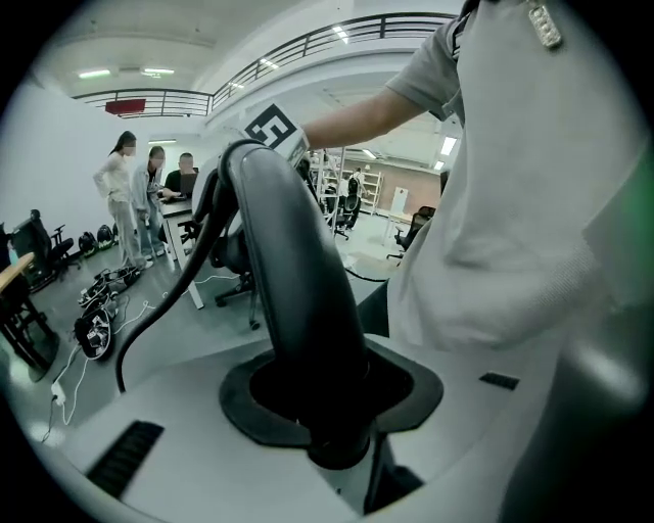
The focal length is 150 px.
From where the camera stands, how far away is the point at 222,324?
954mm

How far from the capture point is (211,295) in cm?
116.3

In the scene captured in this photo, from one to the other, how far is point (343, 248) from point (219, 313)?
253.1 centimetres

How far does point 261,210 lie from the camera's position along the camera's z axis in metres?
0.098

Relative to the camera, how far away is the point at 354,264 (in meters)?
2.024

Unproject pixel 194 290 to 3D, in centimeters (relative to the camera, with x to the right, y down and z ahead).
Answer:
(-100.1, 24.2, 94.3)

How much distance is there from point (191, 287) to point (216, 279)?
0.459 meters

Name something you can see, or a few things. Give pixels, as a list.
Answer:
- smooth black end tube (291, 287)

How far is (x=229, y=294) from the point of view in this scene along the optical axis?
1.124 meters

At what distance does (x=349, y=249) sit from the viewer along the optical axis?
315.6cm

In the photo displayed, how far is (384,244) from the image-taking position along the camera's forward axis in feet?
12.578

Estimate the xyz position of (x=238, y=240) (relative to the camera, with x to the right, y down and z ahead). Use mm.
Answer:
(-465, -95, 742)

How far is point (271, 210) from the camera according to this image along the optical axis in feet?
0.319
